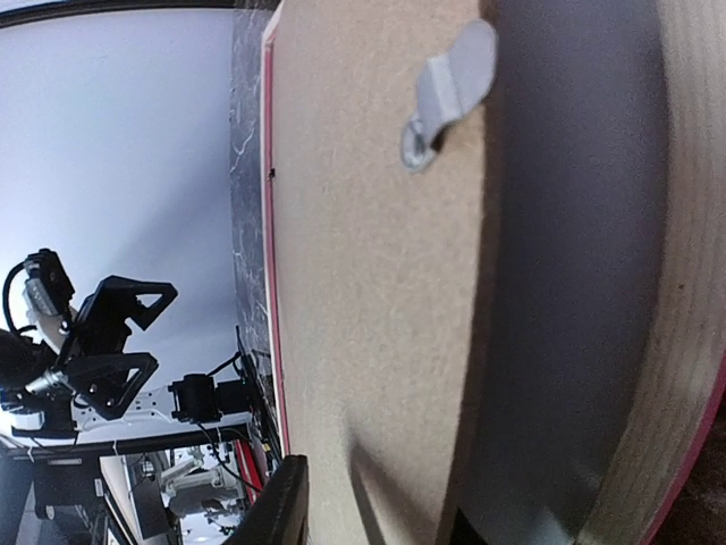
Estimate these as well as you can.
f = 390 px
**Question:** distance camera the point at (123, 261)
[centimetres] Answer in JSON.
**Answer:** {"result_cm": 71.6}

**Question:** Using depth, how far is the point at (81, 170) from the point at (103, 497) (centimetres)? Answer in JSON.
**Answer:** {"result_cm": 89.8}

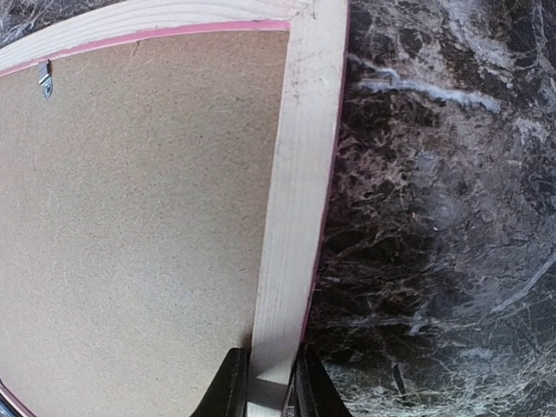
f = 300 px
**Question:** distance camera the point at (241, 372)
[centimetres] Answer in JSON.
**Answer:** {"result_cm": 8.3}

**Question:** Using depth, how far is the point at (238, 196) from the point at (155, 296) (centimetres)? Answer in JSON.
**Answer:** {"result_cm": 5.2}

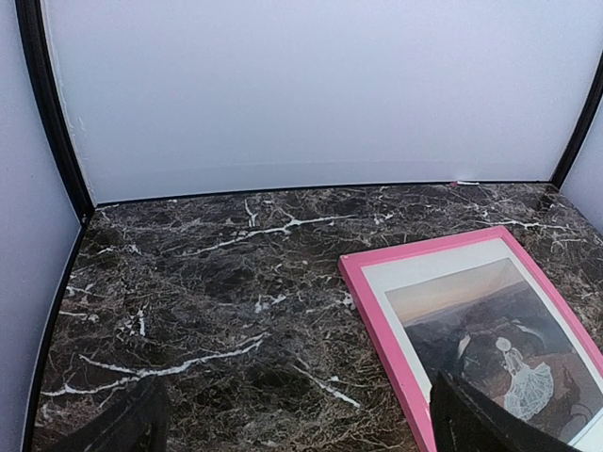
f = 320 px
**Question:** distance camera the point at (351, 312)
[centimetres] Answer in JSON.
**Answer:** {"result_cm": 39.1}

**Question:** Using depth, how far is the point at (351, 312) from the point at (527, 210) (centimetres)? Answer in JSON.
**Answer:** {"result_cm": 50.5}

